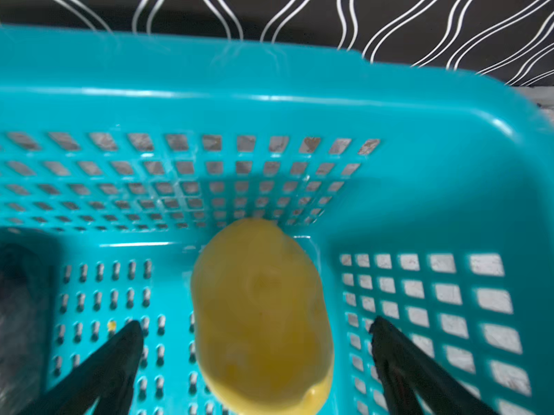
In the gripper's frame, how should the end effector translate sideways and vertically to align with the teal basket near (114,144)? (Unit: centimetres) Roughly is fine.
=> left by 4 centimetres / up by 7 centimetres
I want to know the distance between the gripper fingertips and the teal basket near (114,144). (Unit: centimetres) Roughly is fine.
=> 8 centimetres
